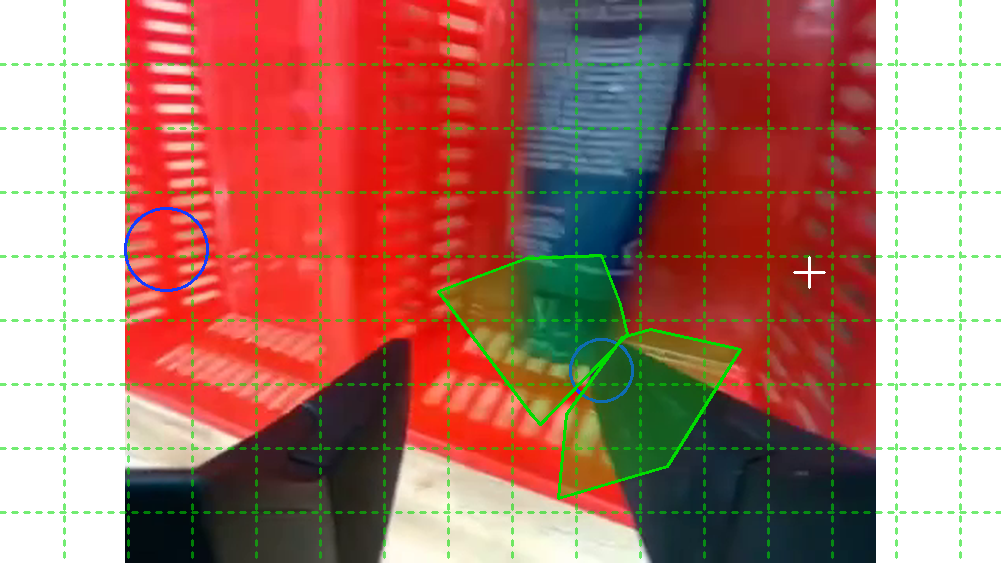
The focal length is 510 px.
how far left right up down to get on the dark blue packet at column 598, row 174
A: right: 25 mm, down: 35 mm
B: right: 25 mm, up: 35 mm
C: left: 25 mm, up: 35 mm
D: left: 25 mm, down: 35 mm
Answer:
B: right: 25 mm, up: 35 mm
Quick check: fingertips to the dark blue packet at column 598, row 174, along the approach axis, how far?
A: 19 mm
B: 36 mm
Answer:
B: 36 mm
